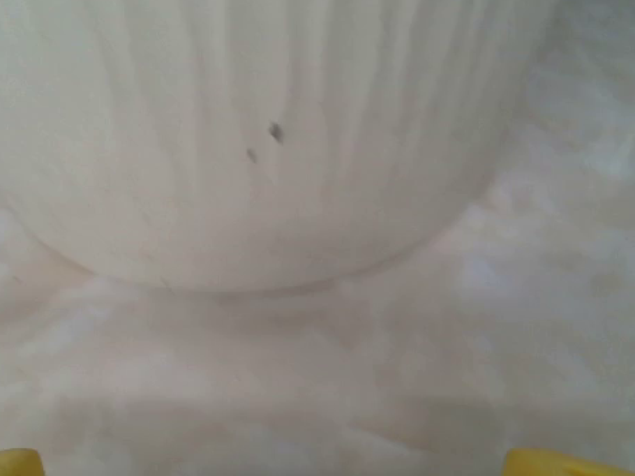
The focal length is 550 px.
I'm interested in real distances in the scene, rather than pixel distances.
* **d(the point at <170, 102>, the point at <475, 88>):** 7.6 cm.
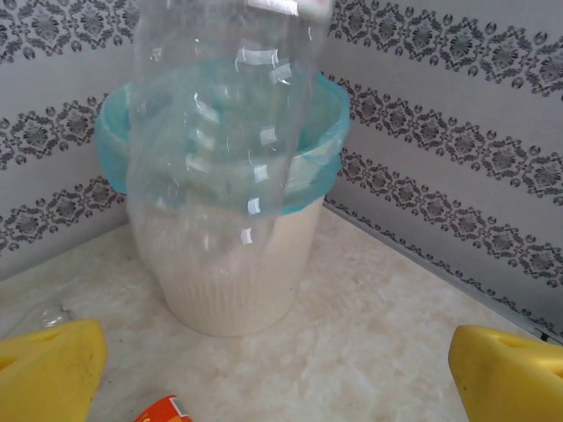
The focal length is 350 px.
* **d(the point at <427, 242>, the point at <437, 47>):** 34.8 cm.
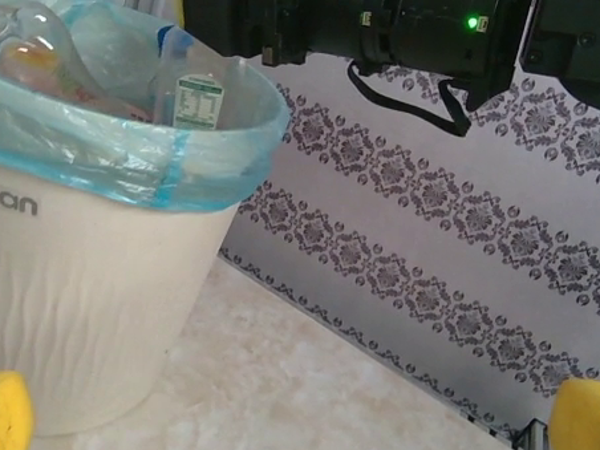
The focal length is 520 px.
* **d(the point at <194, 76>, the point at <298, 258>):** 35.8 cm.
